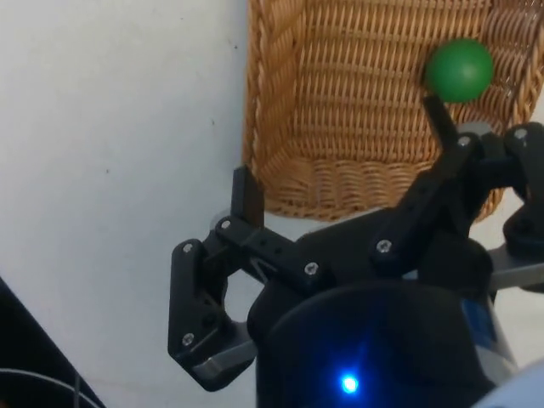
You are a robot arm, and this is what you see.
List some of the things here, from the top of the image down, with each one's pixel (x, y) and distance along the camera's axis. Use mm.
- green ball: [459, 70]; 350 mm
- brown wicker basket: [336, 125]; 415 mm

